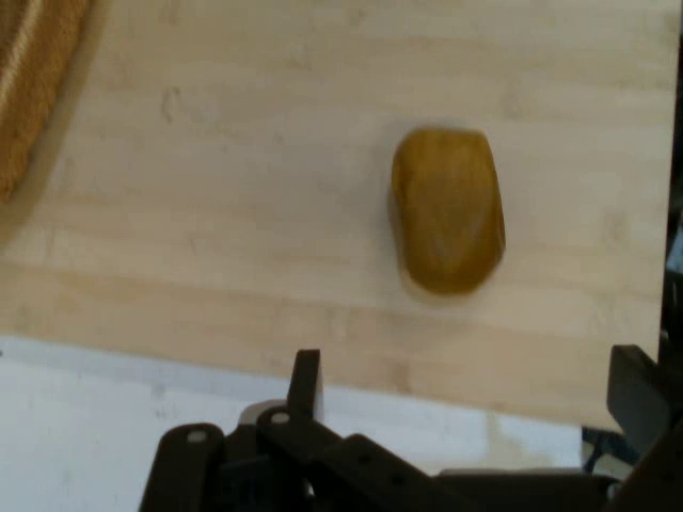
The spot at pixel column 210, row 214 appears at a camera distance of 0.421 metres.
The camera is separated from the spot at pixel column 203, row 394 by 0.398 metres.
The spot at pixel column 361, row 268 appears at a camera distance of 0.386 metres.
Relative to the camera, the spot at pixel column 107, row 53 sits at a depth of 0.461 metres.
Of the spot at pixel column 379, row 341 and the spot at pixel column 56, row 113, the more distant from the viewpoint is the spot at pixel column 56, row 113.
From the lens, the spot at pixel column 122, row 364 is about 0.412 metres away.
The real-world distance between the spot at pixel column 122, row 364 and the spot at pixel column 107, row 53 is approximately 0.219 metres.
